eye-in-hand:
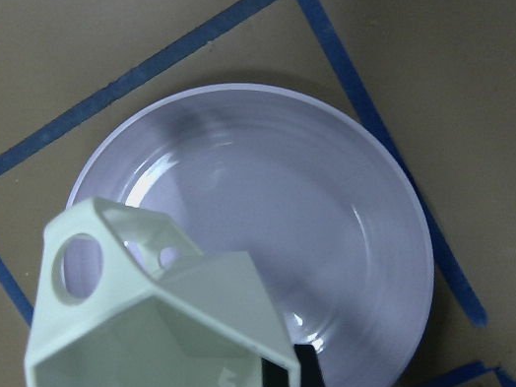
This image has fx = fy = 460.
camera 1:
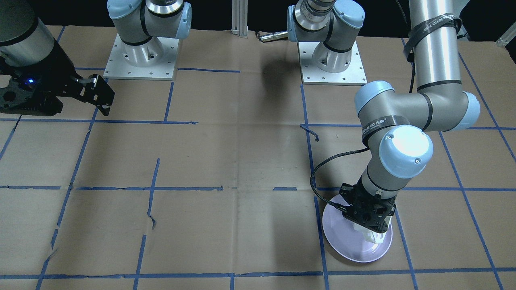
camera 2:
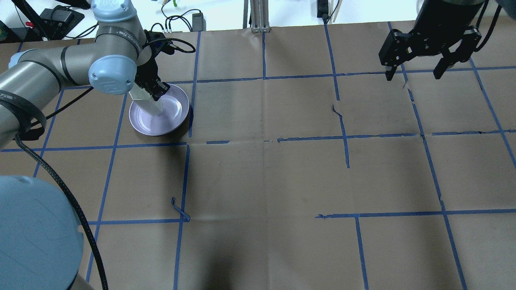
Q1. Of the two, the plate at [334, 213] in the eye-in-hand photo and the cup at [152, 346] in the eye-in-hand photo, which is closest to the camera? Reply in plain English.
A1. Looks like the cup.

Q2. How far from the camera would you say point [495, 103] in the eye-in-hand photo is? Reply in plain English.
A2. 23.5 cm or so.

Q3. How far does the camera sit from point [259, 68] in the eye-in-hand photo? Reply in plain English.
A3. Close to 24.5 cm.

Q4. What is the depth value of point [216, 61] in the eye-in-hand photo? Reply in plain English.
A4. The camera is 24.7 cm from point [216, 61] in the eye-in-hand photo.

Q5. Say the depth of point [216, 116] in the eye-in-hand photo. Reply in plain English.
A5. 24.2 cm.

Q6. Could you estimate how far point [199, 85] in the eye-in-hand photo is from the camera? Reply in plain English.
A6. Somewhere near 25.0 cm.

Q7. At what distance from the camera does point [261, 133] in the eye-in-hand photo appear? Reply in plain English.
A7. Depth: 24.5 cm.

